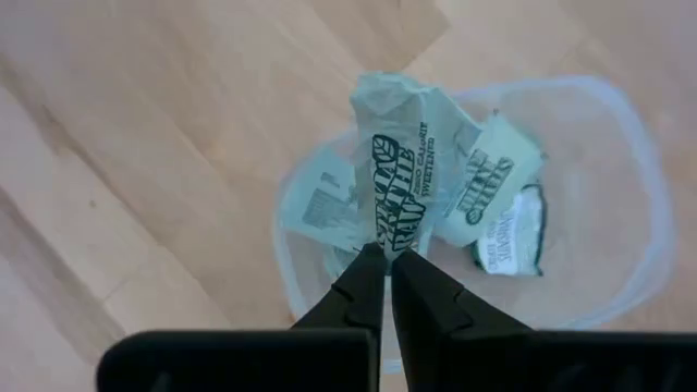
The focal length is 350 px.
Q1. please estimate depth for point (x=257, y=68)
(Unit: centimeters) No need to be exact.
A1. 18

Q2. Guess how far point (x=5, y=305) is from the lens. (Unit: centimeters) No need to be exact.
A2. 18

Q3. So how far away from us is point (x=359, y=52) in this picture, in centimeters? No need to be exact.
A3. 18

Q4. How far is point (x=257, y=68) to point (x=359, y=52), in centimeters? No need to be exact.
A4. 5

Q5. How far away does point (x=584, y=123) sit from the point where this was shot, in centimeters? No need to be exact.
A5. 17

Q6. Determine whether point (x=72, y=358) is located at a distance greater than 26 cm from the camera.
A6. No.

